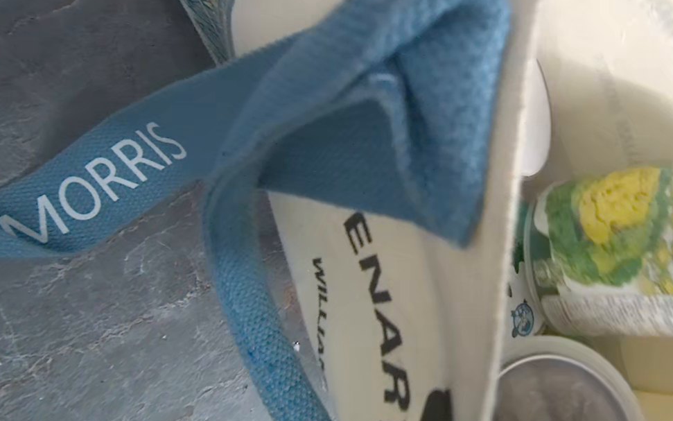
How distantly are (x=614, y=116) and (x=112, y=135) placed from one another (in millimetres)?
246

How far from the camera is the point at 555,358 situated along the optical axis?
0.193 meters

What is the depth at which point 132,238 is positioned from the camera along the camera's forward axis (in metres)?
0.260

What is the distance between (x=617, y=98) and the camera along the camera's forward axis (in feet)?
0.743

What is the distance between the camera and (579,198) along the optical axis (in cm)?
22.9

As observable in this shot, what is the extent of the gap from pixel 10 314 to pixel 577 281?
0.257m

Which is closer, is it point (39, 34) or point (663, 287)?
point (663, 287)

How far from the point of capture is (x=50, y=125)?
248mm

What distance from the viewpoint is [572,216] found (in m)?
0.229

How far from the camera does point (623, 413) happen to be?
0.184 m

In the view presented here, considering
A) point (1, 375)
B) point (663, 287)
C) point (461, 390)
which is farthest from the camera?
point (1, 375)

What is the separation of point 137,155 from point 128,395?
110 millimetres

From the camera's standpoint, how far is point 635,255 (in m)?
0.199

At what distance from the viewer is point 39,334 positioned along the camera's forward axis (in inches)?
9.77

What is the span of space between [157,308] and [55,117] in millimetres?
96

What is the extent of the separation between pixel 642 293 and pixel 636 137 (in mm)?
86

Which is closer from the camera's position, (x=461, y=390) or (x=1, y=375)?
(x=461, y=390)

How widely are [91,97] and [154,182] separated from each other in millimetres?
55

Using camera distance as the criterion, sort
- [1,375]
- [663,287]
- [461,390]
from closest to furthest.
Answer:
1. [461,390]
2. [663,287]
3. [1,375]

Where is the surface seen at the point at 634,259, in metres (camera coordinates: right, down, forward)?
(0.141, 0.023, 0.199)

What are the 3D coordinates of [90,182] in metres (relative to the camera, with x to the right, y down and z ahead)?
(-0.100, -0.013, 0.232)

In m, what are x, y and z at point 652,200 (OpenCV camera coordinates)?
(0.151, -0.003, 0.196)
